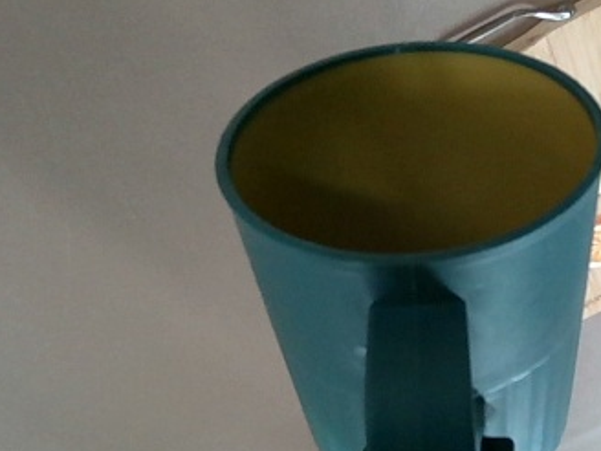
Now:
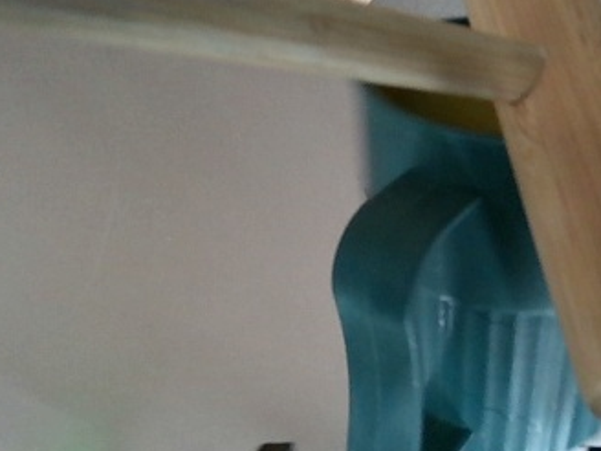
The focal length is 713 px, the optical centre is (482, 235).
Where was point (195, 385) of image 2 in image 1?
[219, 408]
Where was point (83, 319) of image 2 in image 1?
[76, 336]
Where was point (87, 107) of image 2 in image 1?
out of view
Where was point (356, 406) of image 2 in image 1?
moved
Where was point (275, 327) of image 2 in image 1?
hidden
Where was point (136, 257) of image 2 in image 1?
[107, 246]
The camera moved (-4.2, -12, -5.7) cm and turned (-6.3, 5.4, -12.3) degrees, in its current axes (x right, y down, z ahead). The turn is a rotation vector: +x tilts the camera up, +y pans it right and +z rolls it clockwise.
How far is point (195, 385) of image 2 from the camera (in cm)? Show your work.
In image 1: (219, 408)
Lens distortion: small
Corrected for the turn = (219, 408) rotated by (6.3, -5.4, 12.3) degrees = (121, 265)
Parallax in y = 265 - 385 = -120 px
Pixels from centre = 265 - 235 = 30 px
Depth = (focal length * move down - pixels from centre * move ahead) / parallax = (713 * (-12) - 30 * (-5.7)) / (-120) = (-8556 - (-171)) / (-120) = -8385 / (-120) = 69.9 cm
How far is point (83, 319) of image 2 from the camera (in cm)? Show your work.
In image 1: (76, 336)
Lens distortion: small
Corrected for the turn = (76, 336) rotated by (6.3, -5.4, 12.3) degrees = (-21, 160)
Parallax in y = 160 - 319 = -159 px
Pixels from centre = 160 - 235 = -75 px
Depth = (focal length * move down - pixels from centre * move ahead) / parallax = (713 * (-12) - (-75) * (-5.7)) / (-159) = (-8556 - 427.5) / (-159) = -8983.5 / (-159) = 56.5 cm
